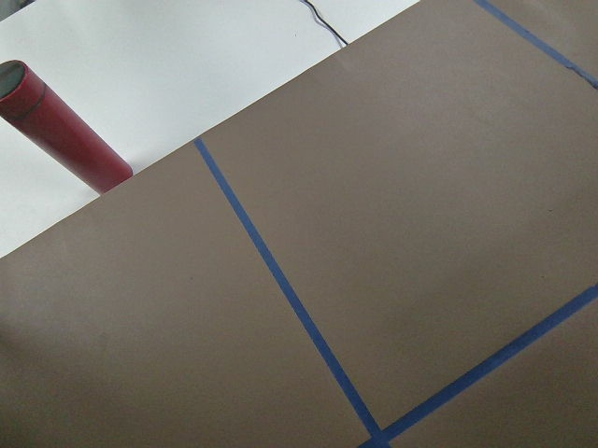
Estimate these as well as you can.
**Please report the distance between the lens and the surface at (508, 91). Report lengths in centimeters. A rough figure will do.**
about 49 centimeters

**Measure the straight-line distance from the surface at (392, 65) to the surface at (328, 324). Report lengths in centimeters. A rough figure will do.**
about 33 centimeters

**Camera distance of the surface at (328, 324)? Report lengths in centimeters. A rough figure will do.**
about 42 centimeters

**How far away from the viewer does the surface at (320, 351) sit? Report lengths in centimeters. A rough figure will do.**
about 41 centimeters

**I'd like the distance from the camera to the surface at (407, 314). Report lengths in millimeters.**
about 408 millimeters

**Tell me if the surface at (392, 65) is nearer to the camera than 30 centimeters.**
no

